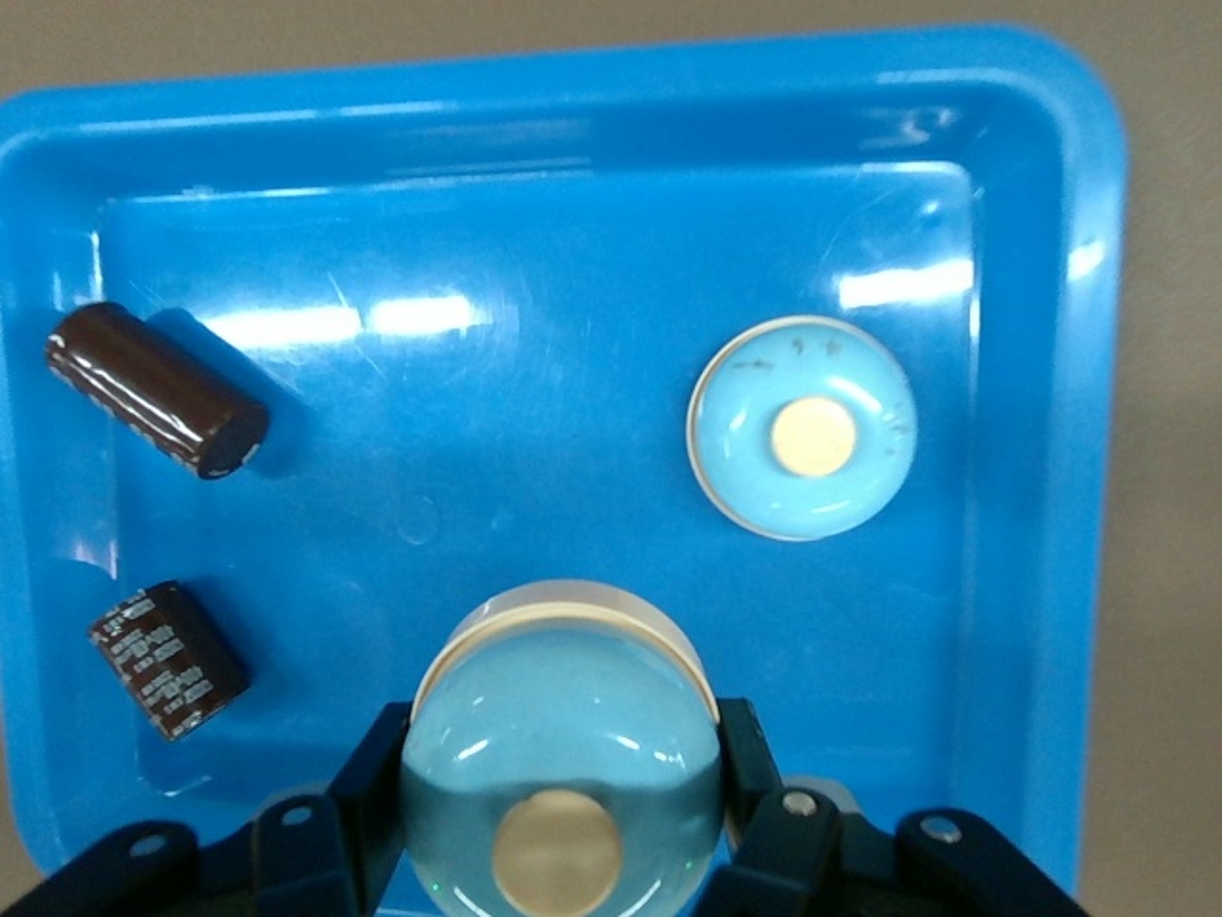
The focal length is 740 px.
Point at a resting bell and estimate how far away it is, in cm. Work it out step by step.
Location: (802, 428)
Endpoints: (688, 427), (915, 427)
Size in the image = 915 − 688 = 227 px
Physical size ≈ 5.8 cm
Depth = focal length × physical size / size in the image = 740 × 5.8 / 227 = 18.9 cm
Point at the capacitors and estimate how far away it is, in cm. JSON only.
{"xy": [157, 388], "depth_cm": 22.3}
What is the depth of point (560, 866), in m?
0.111
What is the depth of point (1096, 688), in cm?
22.0
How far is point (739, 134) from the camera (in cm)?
20.2
